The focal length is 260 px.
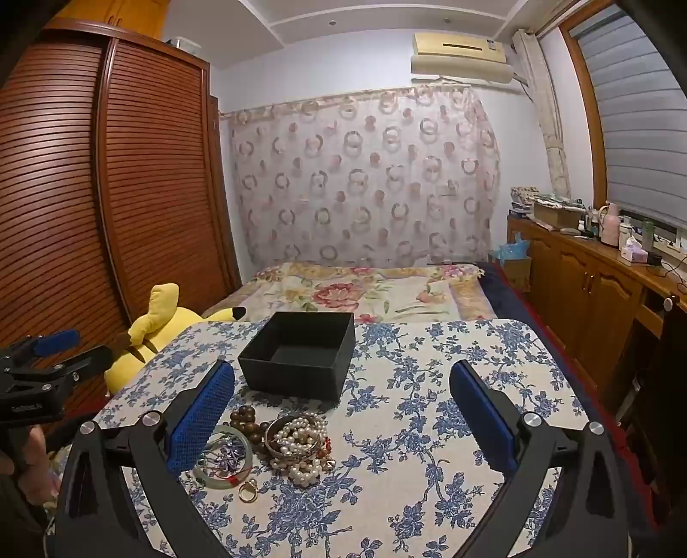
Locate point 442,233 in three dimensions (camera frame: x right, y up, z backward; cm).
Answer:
(83.8, 47.2, -206.8)

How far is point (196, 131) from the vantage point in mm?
1065

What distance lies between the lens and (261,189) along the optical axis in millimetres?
2168

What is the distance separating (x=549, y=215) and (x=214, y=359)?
190.2 centimetres

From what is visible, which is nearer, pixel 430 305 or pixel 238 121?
pixel 430 305

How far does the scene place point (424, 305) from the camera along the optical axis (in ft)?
3.615

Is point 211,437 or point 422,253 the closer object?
point 211,437

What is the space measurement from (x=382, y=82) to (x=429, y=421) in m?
2.360

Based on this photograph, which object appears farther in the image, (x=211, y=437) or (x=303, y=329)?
(x=303, y=329)

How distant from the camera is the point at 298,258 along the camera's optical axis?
7.738 feet

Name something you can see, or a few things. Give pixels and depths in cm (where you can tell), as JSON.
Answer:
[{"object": "brown wooden bead bracelet", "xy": [246, 422]}, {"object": "pearl strand", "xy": [301, 447]}, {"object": "black open box", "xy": [301, 356], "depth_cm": 39.5}, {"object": "flowered tabletop", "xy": [430, 429], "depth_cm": 24.4}]

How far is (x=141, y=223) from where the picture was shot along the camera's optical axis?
813 mm

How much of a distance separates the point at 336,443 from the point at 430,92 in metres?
2.371

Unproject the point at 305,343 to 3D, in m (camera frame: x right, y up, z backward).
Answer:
(-0.060, -0.086, -0.418)

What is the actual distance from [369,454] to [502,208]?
232.7cm

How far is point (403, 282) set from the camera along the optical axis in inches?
53.42

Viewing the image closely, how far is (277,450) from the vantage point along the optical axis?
22.7 centimetres

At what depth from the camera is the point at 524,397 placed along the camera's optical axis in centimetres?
25.0
